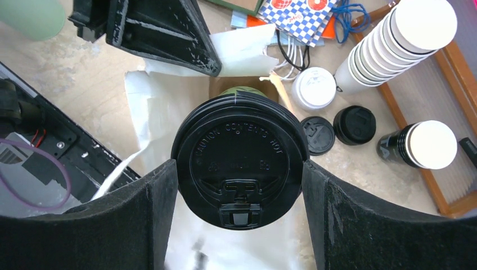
The width across the white lid at (432, 142) works out to 88 millimetres.
The white-lidded cup at (313, 88) is approximately 93 millimetres in width.
Ranking the black lid at (316, 126) and the white lid at (432, 142) by depth, the farther comes out as the black lid.
